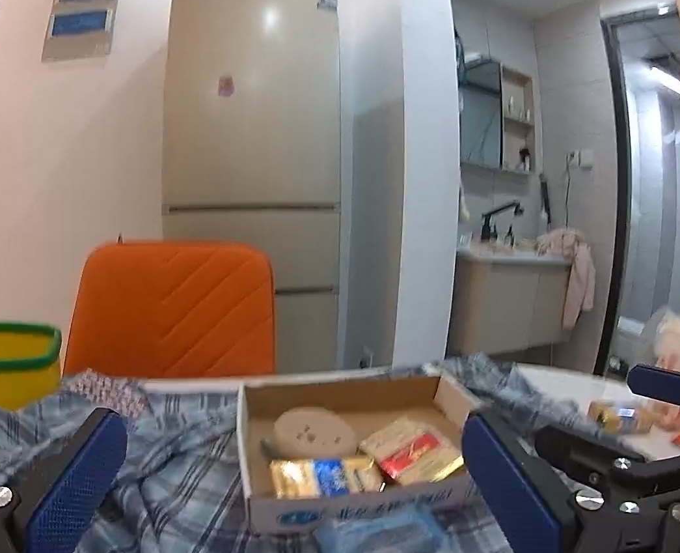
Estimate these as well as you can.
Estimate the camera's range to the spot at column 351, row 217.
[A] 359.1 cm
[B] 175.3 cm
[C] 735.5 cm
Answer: [B]
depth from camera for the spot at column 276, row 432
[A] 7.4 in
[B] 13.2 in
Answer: [B]
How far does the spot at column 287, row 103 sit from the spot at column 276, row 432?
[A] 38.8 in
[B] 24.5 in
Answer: [A]
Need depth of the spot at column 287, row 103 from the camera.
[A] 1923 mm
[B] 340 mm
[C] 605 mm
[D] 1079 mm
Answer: [D]
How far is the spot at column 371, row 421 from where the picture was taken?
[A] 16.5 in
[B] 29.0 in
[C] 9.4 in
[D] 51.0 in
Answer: [A]
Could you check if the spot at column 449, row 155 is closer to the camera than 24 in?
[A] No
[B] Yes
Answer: [A]
